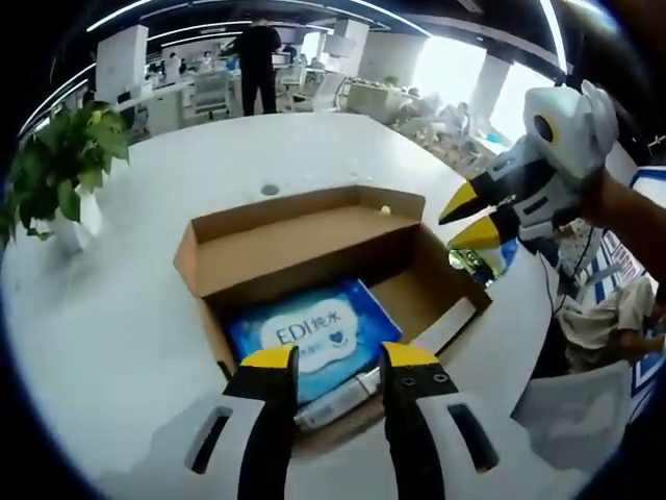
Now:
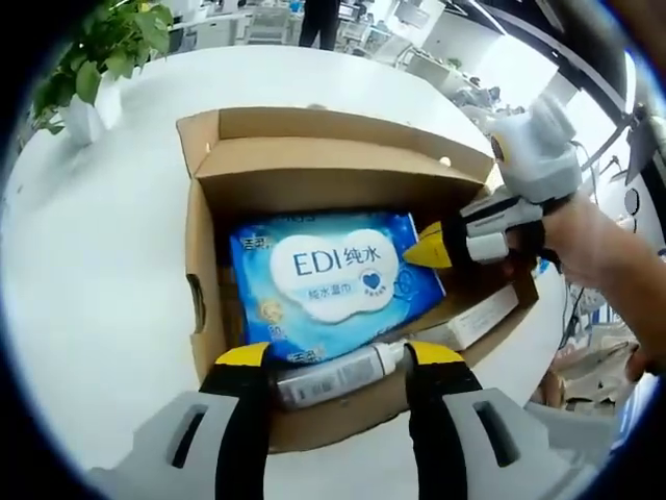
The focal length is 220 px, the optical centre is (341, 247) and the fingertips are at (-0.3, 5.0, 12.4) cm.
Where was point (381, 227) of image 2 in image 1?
[338, 294]
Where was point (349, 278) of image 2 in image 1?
[319, 339]
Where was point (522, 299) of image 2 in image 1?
[478, 306]
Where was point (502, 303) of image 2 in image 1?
[457, 316]
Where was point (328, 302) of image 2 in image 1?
[307, 359]
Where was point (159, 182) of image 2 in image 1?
[158, 287]
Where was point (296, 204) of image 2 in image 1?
[271, 294]
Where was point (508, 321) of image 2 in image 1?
[466, 329]
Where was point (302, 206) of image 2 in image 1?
[275, 294]
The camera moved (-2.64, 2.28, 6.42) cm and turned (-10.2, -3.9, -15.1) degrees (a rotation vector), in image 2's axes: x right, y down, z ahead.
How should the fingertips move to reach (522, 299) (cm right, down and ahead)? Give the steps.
In image 1: (478, 306)
Lens distortion: too large to triangulate
Estimated depth ≈ 17.8 cm
Right of the camera ≈ 20.3 cm
Down from the camera ≈ 5.8 cm
Offset = (right, down, depth) − fingertips = (20.3, 5.8, 17.8) − (-0.3, 5.0, 12.4) = (20.6, 0.8, 5.4) cm
Between the fingers? no
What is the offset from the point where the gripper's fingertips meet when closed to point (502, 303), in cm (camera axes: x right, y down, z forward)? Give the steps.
In image 1: (457, 316)
Lens distortion: too large to triangulate
Estimated depth ≈ 17.3 cm
Right of the camera ≈ 16.2 cm
Down from the camera ≈ 5.7 cm
Offset = (right, down, depth) − fingertips = (16.2, 5.7, 17.3) − (-0.3, 5.0, 12.4) = (16.5, 0.7, 4.9) cm
Between the fingers? no
